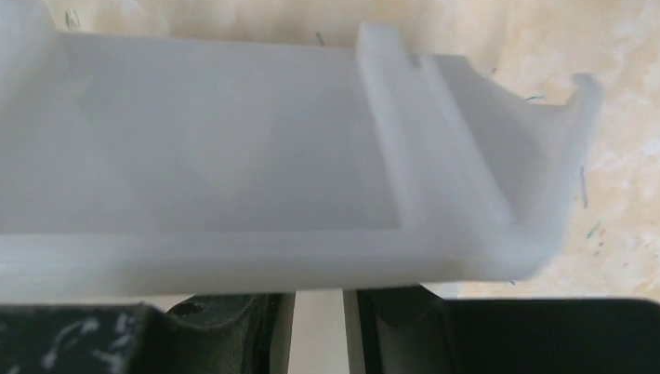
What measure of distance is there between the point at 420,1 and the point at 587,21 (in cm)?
8.4

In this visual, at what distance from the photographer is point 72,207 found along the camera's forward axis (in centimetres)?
7.3

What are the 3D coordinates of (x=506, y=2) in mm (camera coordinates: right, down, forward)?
(82, -86, 183)

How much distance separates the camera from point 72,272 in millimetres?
63

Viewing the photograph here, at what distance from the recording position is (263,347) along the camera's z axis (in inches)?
3.20

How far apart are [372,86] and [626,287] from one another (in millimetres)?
211

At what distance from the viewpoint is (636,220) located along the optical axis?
0.702 ft

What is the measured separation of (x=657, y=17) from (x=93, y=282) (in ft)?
0.841

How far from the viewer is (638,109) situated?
20.1cm

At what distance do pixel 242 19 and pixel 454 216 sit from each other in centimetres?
14.0

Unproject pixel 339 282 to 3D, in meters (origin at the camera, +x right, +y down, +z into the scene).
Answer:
(0.002, 0.017, 0.071)

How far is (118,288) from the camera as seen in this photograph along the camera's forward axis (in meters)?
0.065

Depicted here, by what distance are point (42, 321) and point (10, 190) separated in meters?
0.053

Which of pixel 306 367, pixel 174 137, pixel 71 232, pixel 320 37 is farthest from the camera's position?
pixel 306 367

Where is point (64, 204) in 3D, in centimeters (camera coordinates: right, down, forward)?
(-4.9, 0.3, 7.3)

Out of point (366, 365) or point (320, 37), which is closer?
point (366, 365)

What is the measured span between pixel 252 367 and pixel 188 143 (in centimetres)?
4.8

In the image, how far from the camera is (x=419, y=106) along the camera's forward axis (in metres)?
0.095

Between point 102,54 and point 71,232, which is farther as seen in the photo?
point 102,54

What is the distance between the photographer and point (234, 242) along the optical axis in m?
0.069

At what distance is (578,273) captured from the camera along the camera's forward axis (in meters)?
0.217

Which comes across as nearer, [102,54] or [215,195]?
[215,195]

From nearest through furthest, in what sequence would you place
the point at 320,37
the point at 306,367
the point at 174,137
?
the point at 174,137 < the point at 320,37 < the point at 306,367
